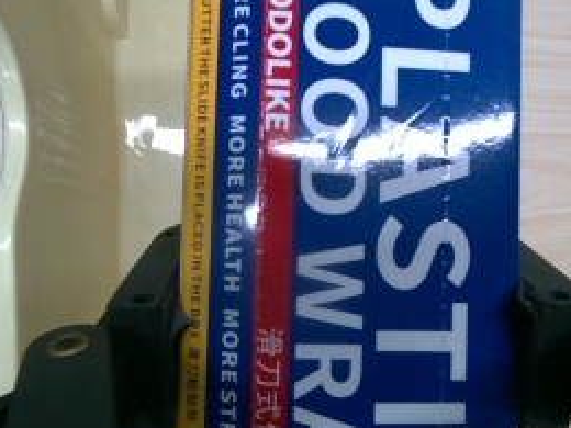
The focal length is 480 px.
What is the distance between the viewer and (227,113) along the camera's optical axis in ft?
0.253

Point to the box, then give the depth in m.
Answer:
(356, 233), 0.076 m

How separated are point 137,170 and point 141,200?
22 mm

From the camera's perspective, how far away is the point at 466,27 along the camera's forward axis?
80mm

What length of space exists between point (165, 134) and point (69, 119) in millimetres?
92

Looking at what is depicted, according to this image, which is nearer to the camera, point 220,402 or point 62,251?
point 220,402

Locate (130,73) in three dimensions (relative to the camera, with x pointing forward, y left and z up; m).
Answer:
(0.340, 0.110, 0.100)

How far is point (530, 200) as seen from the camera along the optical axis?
380 millimetres

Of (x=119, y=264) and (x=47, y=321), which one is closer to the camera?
(x=47, y=321)

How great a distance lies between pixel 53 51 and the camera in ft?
0.779

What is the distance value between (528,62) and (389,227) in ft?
1.214

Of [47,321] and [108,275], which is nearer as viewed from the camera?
[47,321]

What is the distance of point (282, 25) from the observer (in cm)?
7.8

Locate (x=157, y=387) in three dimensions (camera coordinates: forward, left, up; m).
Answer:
(0.071, 0.019, -0.026)

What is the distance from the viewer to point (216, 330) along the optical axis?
7.4cm

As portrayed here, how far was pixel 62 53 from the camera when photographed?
0.248 meters

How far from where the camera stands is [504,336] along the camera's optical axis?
7.6cm
